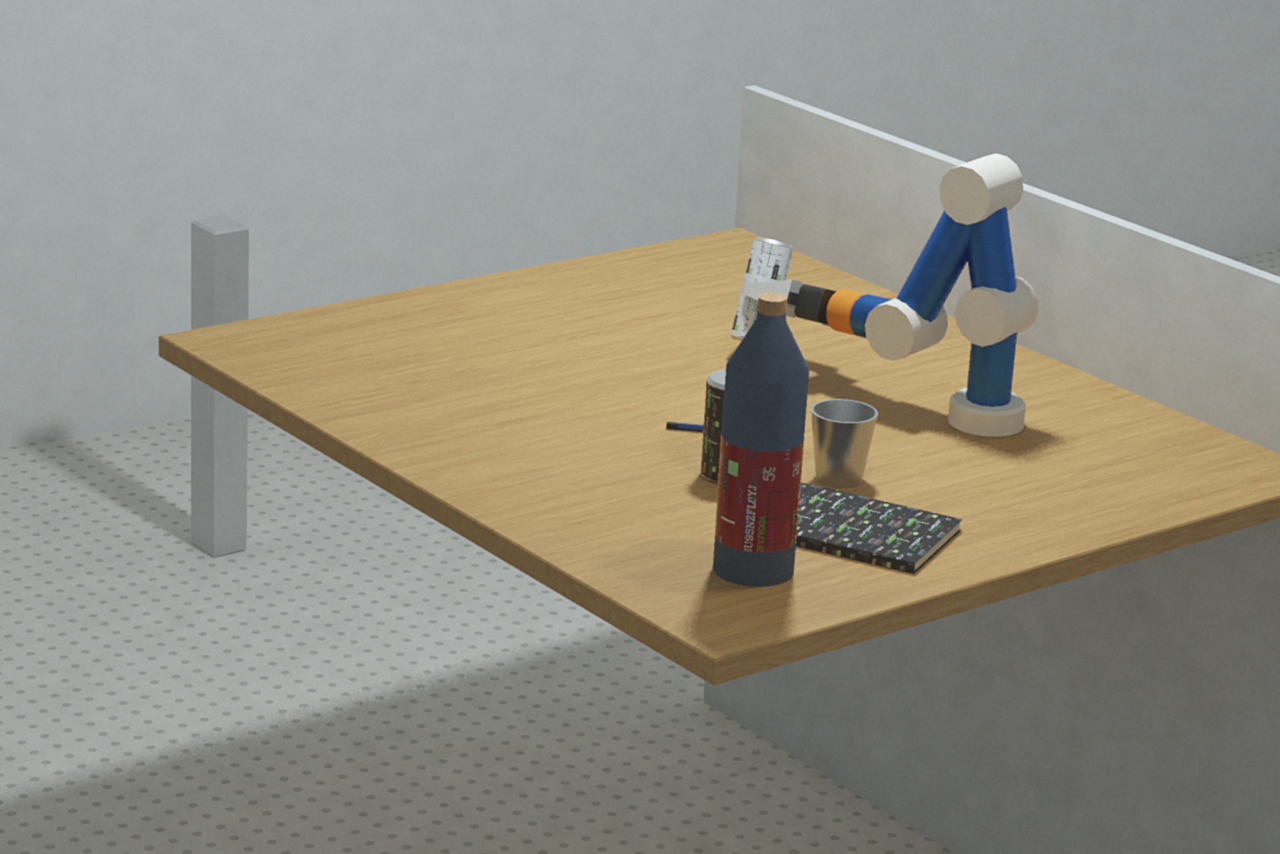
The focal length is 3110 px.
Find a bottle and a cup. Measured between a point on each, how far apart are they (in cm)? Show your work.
Bottle: pixel (761, 452), depth ≈ 325.3 cm
Cup: pixel (841, 441), depth ≈ 355.4 cm
Offset in the image plane ≈ 10.4 cm
Depth offset = 355.4 − 325.3 = 30.1 cm
Distance = √(offset in the image plane² + depth offset²) = √(10.4² + 30.1²) = 31.8 cm
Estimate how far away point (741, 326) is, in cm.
394.4
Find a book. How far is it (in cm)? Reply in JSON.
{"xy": [871, 529], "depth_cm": 343.8}
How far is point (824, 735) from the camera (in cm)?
456.9
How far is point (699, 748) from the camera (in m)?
4.645
